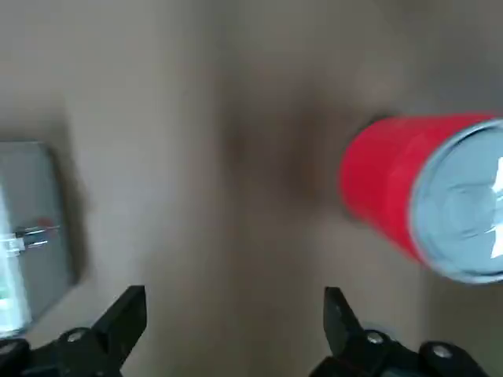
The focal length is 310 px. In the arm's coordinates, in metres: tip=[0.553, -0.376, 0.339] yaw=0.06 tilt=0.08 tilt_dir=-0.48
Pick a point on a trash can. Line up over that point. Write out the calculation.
Trash can: pixel (421, 199)
Where the gripper would land: (237, 188)
Offset right in the picture ≈ 0.183 m
Offset up in the picture ≈ 0.019 m, after correcting for the viewing angle (in raw pixels, the point is below the landing spot)
Picture right, in the arm's axes = (cos(yaw), sin(yaw)) = (cos(0.06), sin(0.06)) = (0.998, 0.060)
Picture up, in the arm's axes = (-sin(yaw), cos(yaw)) = (-0.060, 0.998)
Move = offset right · picture right + offset up · picture up = 0.183 · (0.998, 0.060) + 0.019 · (-0.060, 0.998) = (0.181, 0.030) m
Target = tip + move = (0.553, -0.376) + (0.181, 0.030) = (0.734, -0.346) m
Distance to move = √(0.181² + 0.030²) = 0.183 m
Lined up to begin with (within 0.02 m)? 0.183 ≥ 0.02, so no
